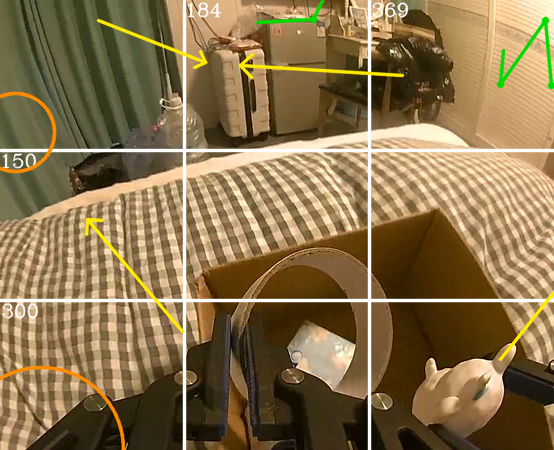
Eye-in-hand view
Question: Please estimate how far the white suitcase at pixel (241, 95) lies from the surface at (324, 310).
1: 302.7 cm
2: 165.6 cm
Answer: 2

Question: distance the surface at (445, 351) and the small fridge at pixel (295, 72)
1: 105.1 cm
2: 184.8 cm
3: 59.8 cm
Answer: 2

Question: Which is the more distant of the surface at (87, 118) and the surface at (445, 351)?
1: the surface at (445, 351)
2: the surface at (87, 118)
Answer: 2

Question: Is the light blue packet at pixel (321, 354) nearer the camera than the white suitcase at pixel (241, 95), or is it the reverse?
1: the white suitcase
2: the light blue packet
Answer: 2

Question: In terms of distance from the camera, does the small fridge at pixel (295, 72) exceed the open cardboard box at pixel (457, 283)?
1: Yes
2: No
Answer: 1

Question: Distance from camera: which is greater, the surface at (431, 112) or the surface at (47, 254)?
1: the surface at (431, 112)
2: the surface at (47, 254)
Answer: 1

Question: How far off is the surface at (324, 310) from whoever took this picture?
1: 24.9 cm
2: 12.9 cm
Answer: 1

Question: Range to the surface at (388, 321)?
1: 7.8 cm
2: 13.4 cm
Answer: 2

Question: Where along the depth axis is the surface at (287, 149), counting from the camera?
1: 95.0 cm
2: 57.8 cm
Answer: 2

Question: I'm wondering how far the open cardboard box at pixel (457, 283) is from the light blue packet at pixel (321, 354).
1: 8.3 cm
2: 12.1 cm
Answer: 2

